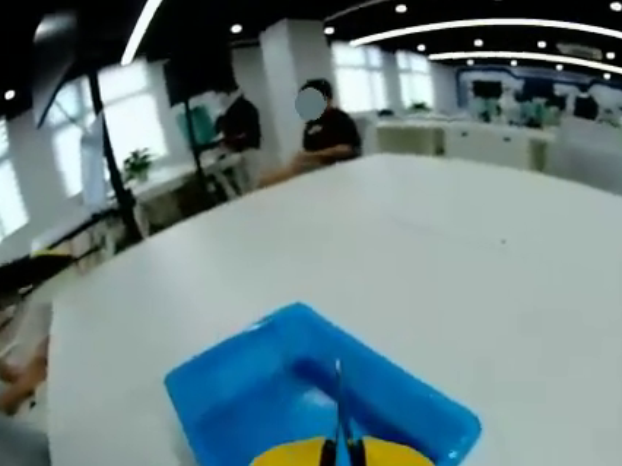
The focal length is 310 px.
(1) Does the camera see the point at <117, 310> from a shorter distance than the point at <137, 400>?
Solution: no
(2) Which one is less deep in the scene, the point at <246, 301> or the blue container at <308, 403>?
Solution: the blue container at <308, 403>
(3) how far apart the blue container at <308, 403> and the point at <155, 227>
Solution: about 107.1 inches
